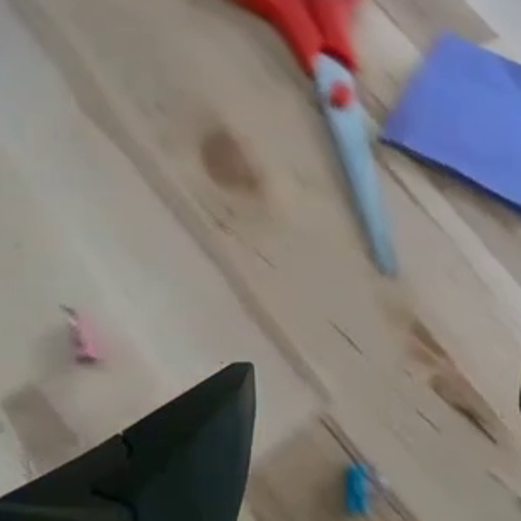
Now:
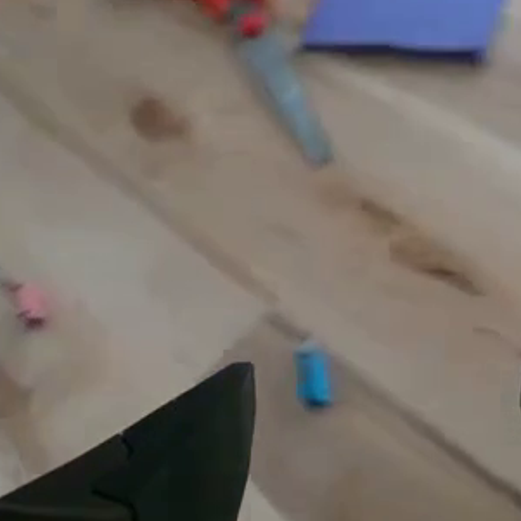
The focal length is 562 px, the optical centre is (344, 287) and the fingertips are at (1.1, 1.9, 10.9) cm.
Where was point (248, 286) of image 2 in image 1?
[305, 378]
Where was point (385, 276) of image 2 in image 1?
[425, 405]
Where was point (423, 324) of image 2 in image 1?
[448, 458]
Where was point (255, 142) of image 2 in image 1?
[329, 229]
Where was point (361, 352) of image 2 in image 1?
[396, 472]
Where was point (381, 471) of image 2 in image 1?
out of view
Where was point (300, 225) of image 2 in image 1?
[360, 333]
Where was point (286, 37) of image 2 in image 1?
[367, 117]
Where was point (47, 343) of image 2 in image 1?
[97, 384]
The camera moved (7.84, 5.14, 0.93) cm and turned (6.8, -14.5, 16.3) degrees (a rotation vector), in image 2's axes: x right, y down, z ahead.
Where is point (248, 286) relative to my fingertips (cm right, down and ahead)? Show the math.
Match in image 1: (305, 378)
Lens distortion: small
With the camera's turn undone = (305, 378) rotated by (-6.8, 14.5, -16.3) degrees = (486, 437)
Parallax in x = 486 - 248 = 238 px
Pixels from centre = 486 - 344 = 142 px
Depth = (focal length · move right - pixels from centre · move ahead) / parallax = (562 · 7.84 - 142 · 0.93) / 238 = (4406.08 - 132.06) / 238 = 4274.02 / 238 = 18.0 cm
Right of the camera = (x - centre x) · depth / focal length = (248 - 344) · 18.0 / 562 = -3.1 cm
Down from the camera = (y - centre y) · depth / focal length = (286 - 287) · 18.0 / 562 = 0.0 cm
From the fingertips = (right, down, depth) - fingertips = (-3.1, 0.0, 18.0) - (1.1, 1.9, 10.9) = (-4.2, -1.9, 7.1) cm
Between the fingers? no
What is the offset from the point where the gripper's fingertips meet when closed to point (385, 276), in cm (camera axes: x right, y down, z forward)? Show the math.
Match in image 1: (425, 405)
Lens distortion: small
With the camera's turn undone = (425, 405) rotated by (-6.8, 14.5, -16.3) degrees = (627, 436)
Parallax in x = 627 - 385 = 242 px
Pixels from centre = 627 - 344 = 283 px
Depth = (focal length · move right - pixels from centre · move ahead) / parallax = (562 · 7.84 - 283 · 0.93) / 242 = (4406.08 - 263.19) / 242 = 4142.89 / 242 = 17.1 cm
Right of the camera = (x - centre x) · depth / focal length = (385 - 344) · 17.1 / 562 = 1.2 cm
Down from the camera = (y - centre y) · depth / focal length = (276 - 287) · 17.1 / 562 = -0.3 cm
From the fingertips = (right, down, depth) - fingertips = (1.2, -0.3, 17.1) - (1.1, 1.9, 10.9) = (0.1, -2.2, 6.2) cm
Between the fingers? no
